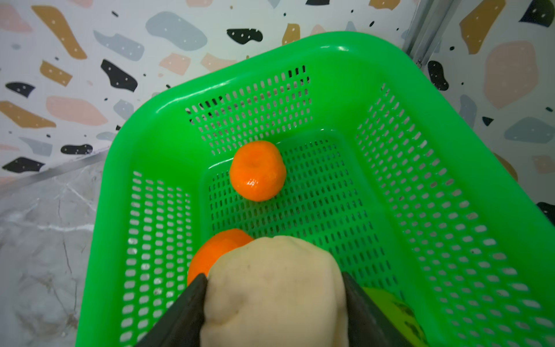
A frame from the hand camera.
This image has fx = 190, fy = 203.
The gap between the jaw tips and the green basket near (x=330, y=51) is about 184 mm.
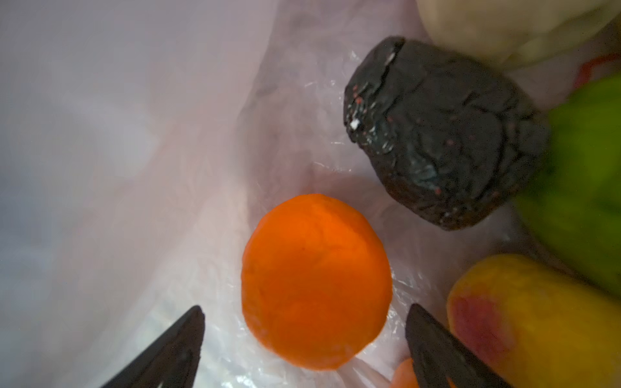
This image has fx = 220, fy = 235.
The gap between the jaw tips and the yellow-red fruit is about 83 mm.
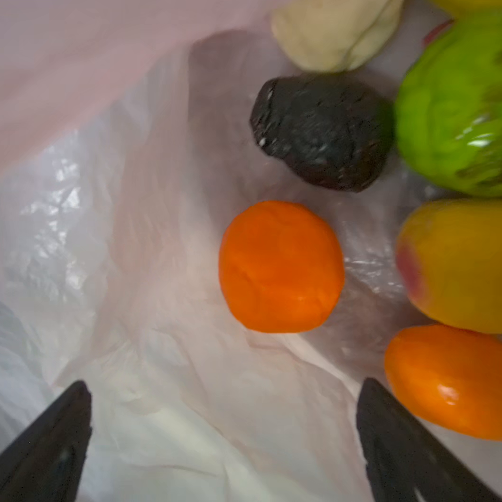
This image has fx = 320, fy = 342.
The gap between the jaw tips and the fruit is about 79 mm.
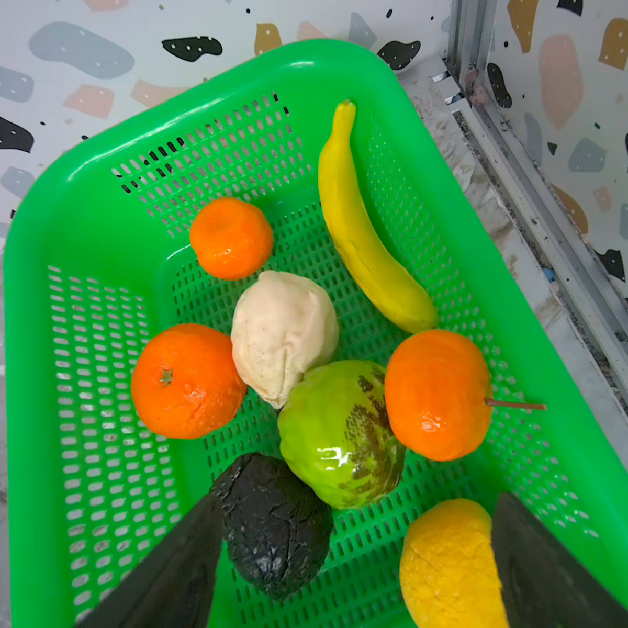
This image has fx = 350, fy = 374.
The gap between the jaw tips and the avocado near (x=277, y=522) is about 114 mm.
